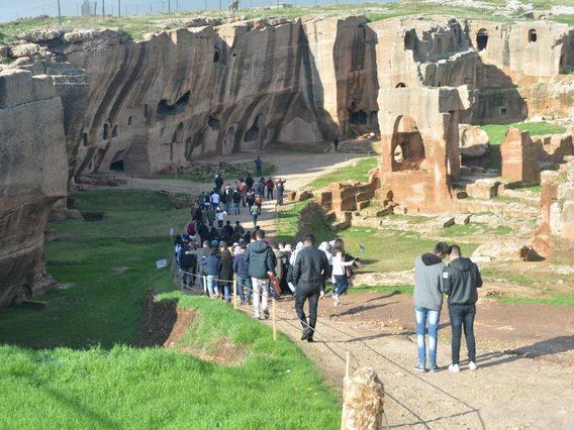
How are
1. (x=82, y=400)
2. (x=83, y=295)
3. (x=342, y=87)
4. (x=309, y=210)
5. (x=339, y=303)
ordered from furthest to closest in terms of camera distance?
1. (x=342, y=87)
2. (x=309, y=210)
3. (x=83, y=295)
4. (x=339, y=303)
5. (x=82, y=400)

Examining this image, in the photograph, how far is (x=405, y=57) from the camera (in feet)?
208

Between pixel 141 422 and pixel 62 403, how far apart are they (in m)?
1.33

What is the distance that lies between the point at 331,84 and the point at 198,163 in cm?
1006

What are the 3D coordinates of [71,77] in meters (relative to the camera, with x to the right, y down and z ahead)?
(-5.75, -3.68, 30.95)

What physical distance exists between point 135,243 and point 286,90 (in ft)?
88.6

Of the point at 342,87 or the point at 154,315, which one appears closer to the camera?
the point at 154,315

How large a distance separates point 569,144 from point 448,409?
3856 centimetres

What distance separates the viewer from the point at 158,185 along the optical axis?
52.1 metres

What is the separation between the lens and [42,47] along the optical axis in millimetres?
44529

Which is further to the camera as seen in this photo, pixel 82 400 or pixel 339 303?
pixel 339 303

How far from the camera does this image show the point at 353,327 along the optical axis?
2016cm

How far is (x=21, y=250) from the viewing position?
28282 millimetres

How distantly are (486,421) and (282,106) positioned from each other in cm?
5247

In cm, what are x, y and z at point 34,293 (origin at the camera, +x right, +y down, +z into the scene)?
(-670, 208, 3086)

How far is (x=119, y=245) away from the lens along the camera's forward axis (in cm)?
3821

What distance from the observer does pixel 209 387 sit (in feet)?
49.6

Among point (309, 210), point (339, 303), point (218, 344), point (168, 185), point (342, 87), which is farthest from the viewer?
point (342, 87)

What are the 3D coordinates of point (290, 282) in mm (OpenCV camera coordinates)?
(58, 1106, 19063)

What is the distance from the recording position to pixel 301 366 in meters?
16.2

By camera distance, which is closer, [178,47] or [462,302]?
[462,302]

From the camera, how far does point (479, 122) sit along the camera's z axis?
218 ft

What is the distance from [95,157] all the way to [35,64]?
621 inches
